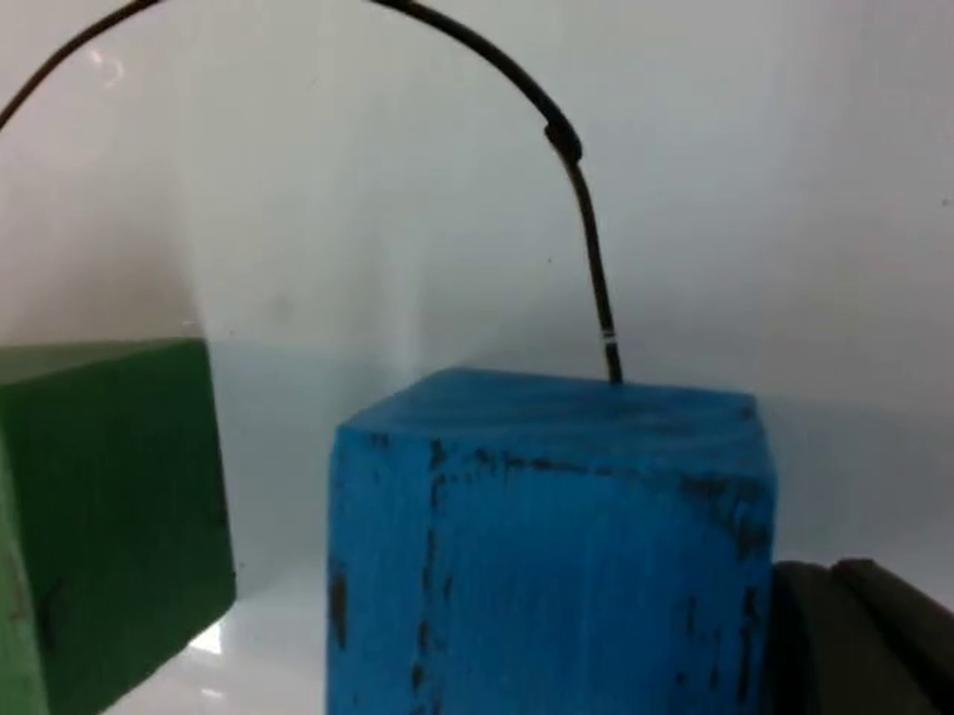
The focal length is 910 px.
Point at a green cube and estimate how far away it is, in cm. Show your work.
Position in the image: (105, 508)
Endpoints: (98, 359), (153, 672)
Apparent size = sqrt((153 - 98)^2 + (672 - 359)^2) = 318 px
True size: about 4.8 cm
Depth = focal length * true size / apparent size = 910 * 4.8 / 318 = 13.7 cm
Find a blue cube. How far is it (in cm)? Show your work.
Position in the image: (552, 553)
Endpoints: (328, 542), (772, 542)
Apparent size = 772 - 328 = 444 px
True size: about 4.9 cm
Depth = focal length * true size / apparent size = 910 * 4.9 / 444 = 10.0 cm
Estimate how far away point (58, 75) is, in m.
0.161
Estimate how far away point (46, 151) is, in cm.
16.4
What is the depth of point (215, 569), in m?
0.159
